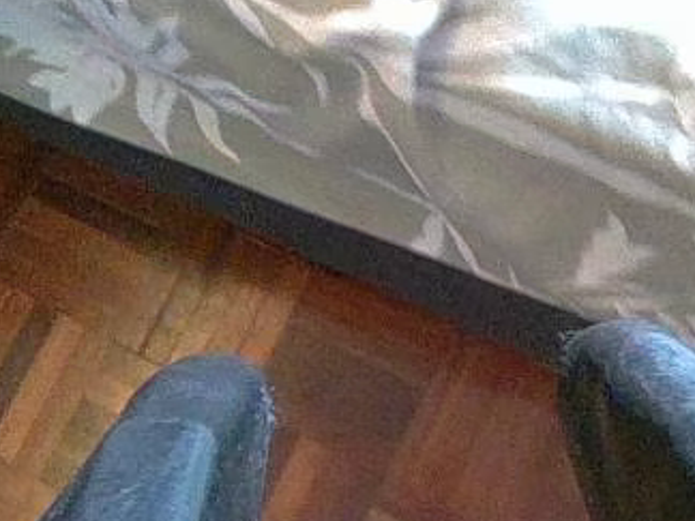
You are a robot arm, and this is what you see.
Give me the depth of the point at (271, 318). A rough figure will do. Looks like 0.72 metres.
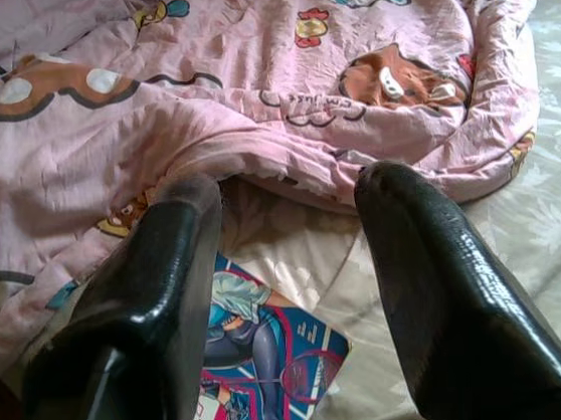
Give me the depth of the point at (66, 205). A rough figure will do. Looks like 0.40 metres.
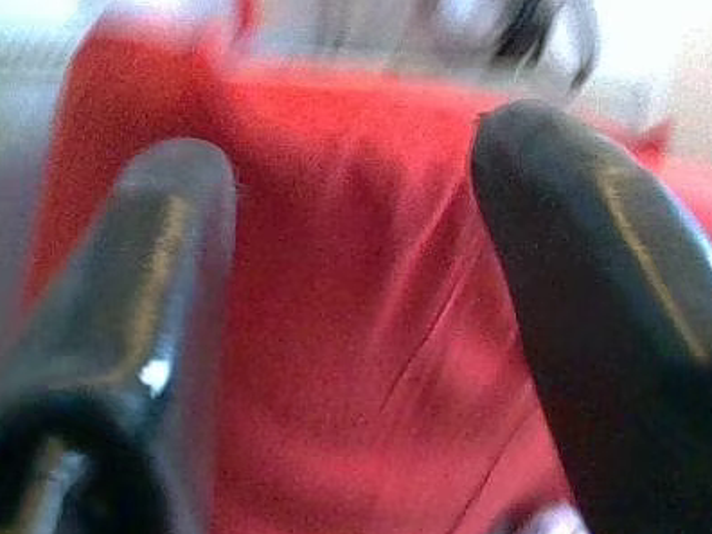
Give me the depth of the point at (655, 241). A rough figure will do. Looks like 0.07 metres.
